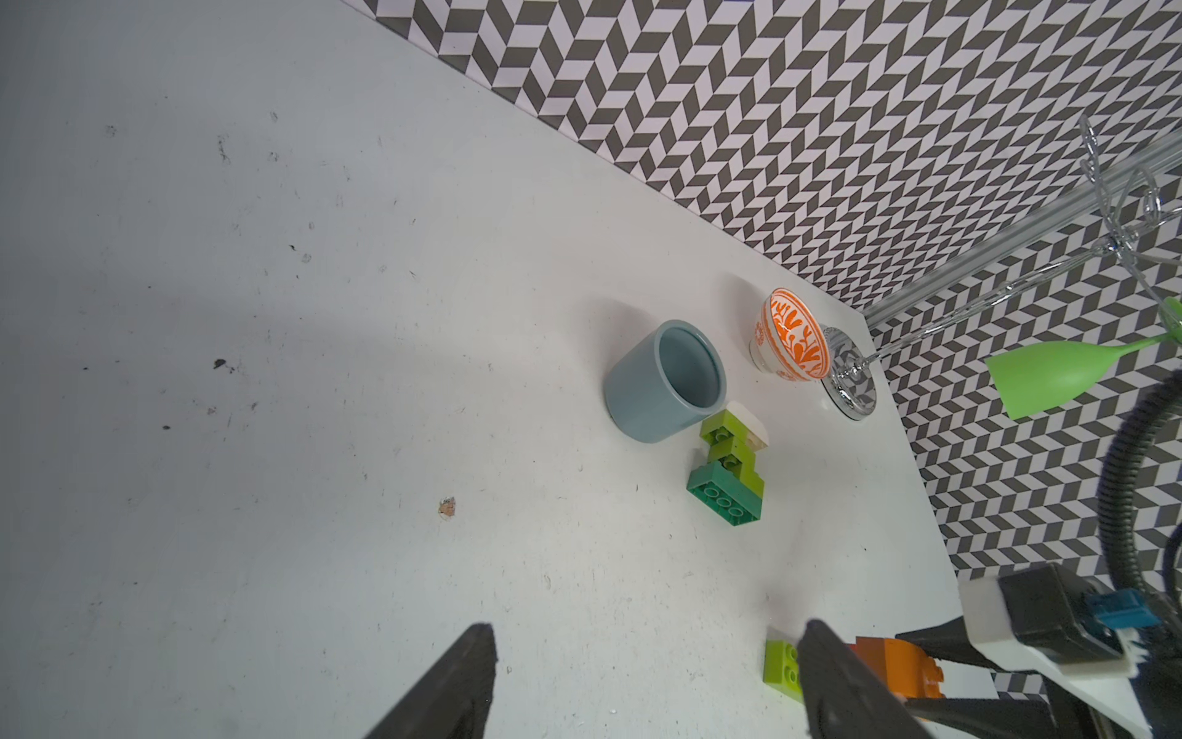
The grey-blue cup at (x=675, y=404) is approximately 7.1 centimeters in width.
